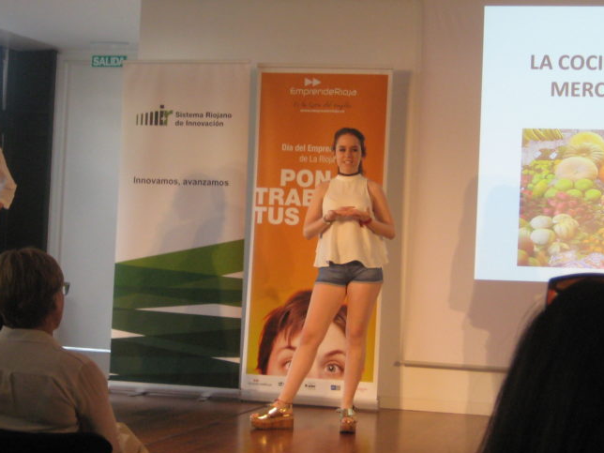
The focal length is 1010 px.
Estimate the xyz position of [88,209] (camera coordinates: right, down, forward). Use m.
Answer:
(-2.15, -0.17, 10.23)

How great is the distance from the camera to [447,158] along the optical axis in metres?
7.17

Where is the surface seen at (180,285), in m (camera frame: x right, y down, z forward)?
(-0.87, 0.42, 7.25)

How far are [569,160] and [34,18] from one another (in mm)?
4800

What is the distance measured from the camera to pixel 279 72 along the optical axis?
7.17 meters

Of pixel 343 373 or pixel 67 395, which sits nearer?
pixel 67 395

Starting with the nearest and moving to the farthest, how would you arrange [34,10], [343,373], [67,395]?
[67,395] → [343,373] → [34,10]

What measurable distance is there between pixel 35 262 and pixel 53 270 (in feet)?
0.24

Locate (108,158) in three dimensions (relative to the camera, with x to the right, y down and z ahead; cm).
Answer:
(-195, -69, 1020)

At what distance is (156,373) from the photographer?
7.29 meters

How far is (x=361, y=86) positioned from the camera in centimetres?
702

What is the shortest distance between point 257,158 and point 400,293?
141cm

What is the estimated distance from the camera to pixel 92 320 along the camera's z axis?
33.6ft

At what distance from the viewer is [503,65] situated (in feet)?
23.3

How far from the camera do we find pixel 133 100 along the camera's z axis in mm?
7419

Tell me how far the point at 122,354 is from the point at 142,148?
1.50m

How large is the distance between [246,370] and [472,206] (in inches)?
77.8

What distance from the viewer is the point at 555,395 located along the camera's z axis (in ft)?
3.30

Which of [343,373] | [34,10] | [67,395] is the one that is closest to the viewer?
[67,395]

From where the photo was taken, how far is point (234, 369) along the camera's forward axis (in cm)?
718

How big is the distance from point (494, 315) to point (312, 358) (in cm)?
165

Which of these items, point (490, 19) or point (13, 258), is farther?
point (490, 19)
